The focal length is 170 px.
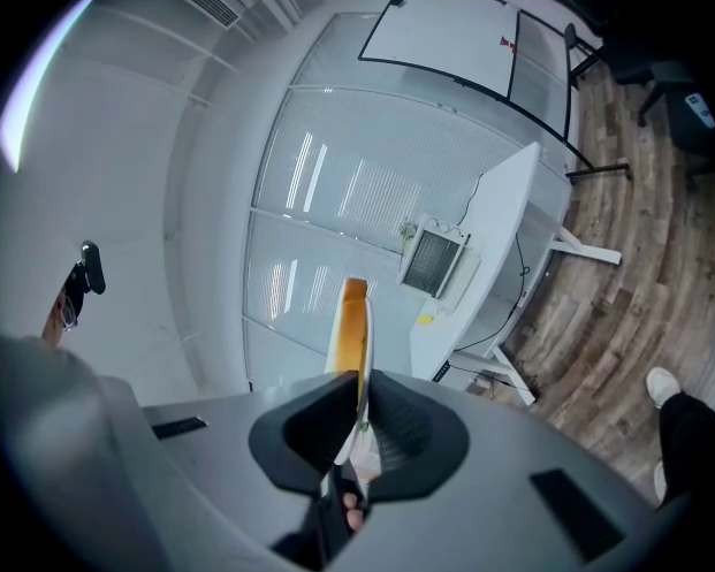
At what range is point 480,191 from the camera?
781 millimetres

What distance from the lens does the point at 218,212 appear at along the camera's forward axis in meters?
1.387

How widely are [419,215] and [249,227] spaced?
142.4 cm

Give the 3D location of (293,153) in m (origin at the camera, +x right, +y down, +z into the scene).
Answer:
(-0.507, -1.031, 1.117)

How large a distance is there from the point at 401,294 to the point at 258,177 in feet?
4.997

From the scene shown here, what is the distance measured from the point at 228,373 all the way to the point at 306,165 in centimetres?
302.7

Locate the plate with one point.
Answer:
[350, 434]

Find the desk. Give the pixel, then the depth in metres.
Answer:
[502,238], 0.494 metres

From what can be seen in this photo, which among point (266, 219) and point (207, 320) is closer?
point (266, 219)

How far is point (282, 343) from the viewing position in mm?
1706

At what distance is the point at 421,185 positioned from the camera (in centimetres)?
101.3

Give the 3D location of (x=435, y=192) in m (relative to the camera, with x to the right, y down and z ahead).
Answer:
(0.515, -0.617, 1.005)

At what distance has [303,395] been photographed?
6.8 centimetres

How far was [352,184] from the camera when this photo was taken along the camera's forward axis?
1.109 m

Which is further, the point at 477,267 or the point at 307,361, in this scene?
the point at 307,361

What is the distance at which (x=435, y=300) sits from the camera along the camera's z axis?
950 mm

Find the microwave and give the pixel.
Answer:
(432, 260)

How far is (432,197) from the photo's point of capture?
3.346 feet

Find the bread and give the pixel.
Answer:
(350, 325)

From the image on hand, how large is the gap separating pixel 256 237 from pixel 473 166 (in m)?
1.793

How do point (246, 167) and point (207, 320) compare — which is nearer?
point (246, 167)
